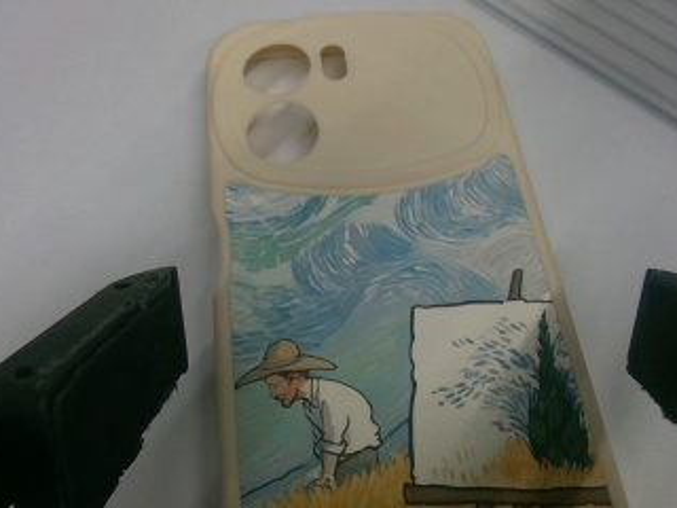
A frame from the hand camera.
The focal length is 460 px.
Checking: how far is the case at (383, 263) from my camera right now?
About 0.107 m
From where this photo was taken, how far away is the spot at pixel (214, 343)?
About 0.113 m
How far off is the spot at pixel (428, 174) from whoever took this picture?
About 0.115 m
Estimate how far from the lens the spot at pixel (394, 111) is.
About 0.123 m
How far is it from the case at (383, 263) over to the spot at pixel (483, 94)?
About 0.059 m
